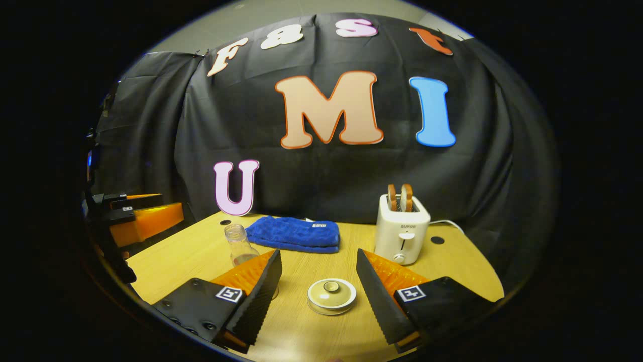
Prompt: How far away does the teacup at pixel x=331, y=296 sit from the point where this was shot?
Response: Approx. 22.3 centimeters

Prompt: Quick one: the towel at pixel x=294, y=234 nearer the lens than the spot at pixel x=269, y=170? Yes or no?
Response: Yes

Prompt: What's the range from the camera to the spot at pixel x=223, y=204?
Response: Approx. 66.8 centimeters

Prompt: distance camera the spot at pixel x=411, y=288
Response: Approx. 6.5 centimeters

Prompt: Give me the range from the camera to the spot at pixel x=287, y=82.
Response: Approx. 49.6 centimeters

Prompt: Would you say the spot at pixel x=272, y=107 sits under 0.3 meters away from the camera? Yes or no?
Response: No

